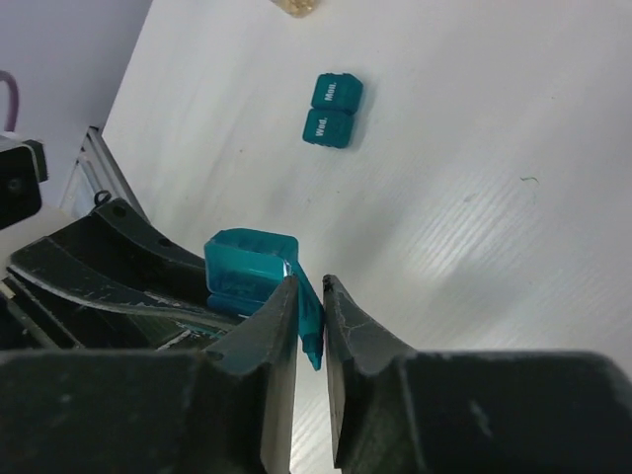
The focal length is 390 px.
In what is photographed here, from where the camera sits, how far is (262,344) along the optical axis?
83 millimetres

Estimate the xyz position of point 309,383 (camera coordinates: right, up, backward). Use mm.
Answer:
(-5, -125, -332)

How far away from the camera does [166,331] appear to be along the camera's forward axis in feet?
0.599

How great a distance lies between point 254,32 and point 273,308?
39.8 cm

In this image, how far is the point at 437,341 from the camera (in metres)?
0.264

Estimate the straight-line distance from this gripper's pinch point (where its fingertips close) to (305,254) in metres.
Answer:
0.196

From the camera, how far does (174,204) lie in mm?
493

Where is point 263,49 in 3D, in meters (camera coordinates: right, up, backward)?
(-0.056, 0.199, -0.405)

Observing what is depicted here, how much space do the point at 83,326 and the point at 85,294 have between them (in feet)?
0.062

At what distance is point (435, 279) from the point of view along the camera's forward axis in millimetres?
268

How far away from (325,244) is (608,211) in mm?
197

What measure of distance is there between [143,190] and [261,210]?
253 millimetres

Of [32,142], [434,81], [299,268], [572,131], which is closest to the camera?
[299,268]

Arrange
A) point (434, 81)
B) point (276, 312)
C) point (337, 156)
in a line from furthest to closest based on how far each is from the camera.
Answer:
point (337, 156), point (434, 81), point (276, 312)

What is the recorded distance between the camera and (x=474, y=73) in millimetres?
262

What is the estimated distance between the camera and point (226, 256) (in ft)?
0.552

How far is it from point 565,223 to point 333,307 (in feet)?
0.598

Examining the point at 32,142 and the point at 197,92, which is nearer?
the point at 32,142

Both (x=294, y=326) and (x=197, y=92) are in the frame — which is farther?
(x=197, y=92)

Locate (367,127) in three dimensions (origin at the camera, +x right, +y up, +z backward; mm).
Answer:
(42, 90, -314)

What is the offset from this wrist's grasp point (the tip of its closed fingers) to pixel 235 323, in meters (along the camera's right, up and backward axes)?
(-0.034, -0.021, -0.021)

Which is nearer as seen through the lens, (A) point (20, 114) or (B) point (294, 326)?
(B) point (294, 326)

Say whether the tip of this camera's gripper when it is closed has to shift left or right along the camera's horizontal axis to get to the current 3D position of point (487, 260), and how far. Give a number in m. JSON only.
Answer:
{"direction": "right", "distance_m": 0.112}

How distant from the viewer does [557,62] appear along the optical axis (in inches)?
9.07

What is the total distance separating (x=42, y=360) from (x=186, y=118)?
0.506 meters

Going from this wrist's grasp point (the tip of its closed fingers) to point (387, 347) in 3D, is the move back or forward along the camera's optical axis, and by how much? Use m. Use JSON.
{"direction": "back", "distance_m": 0.069}

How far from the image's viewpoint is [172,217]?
1.621 ft
